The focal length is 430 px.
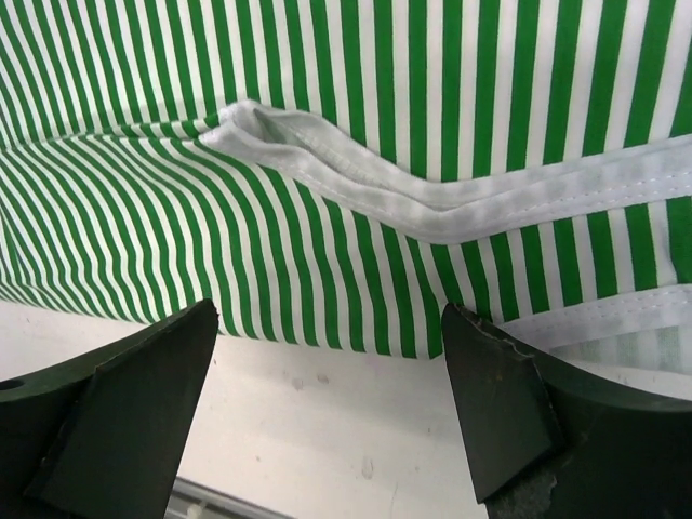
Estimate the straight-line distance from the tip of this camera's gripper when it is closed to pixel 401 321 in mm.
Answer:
29

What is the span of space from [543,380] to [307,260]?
101mm

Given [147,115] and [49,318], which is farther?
[49,318]

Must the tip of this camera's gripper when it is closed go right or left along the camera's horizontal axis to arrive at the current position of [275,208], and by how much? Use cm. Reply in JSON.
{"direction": "left", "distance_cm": 2.0}

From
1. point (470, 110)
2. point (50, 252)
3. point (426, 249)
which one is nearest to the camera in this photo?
point (470, 110)

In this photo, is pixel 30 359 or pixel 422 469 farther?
pixel 30 359

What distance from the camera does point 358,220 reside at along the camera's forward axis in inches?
5.79

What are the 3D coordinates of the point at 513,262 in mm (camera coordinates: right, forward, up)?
(53, 134, 1)

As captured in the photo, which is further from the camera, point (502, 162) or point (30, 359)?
point (30, 359)

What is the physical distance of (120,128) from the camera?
0.568ft

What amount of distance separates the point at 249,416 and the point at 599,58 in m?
0.210

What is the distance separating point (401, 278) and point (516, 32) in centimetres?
8.1

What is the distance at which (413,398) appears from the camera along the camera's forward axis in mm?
174

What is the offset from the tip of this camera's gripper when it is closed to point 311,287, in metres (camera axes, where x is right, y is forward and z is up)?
(-0.007, 0.019, 0.008)

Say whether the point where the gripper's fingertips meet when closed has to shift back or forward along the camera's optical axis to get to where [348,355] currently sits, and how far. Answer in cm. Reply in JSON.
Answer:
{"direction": "forward", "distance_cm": 2.9}

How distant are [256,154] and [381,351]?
8.8 centimetres

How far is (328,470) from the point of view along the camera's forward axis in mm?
213

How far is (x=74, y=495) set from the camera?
0.074 meters

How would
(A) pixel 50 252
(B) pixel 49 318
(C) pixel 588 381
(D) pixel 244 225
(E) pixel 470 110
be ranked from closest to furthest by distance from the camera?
1. (C) pixel 588 381
2. (E) pixel 470 110
3. (D) pixel 244 225
4. (A) pixel 50 252
5. (B) pixel 49 318

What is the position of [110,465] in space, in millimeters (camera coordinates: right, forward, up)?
(-47, 84, -40)

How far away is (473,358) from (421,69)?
8.3 centimetres

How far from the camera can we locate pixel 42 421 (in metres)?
0.065

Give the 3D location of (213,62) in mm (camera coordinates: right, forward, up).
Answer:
(-47, 148, 72)

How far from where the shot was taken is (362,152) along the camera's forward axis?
0.445 ft

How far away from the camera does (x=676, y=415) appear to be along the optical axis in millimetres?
45

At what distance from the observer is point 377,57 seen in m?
0.125

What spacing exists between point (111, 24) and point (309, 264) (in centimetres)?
11.8
